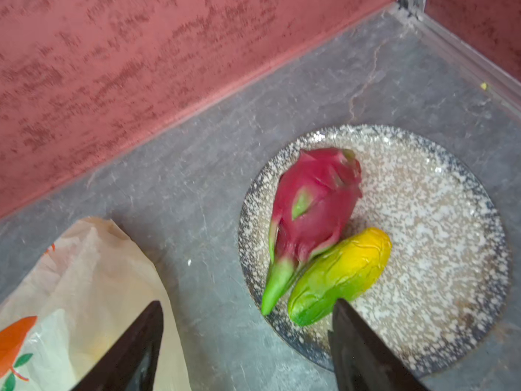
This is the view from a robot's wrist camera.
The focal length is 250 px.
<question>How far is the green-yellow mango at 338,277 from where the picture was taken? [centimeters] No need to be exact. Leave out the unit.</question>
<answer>24</answer>
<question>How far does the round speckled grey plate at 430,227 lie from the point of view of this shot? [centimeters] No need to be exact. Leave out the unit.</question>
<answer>27</answer>
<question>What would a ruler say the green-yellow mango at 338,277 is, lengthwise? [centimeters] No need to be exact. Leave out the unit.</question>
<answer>12</answer>
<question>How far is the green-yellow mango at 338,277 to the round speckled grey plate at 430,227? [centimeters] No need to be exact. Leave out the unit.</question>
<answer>12</answer>
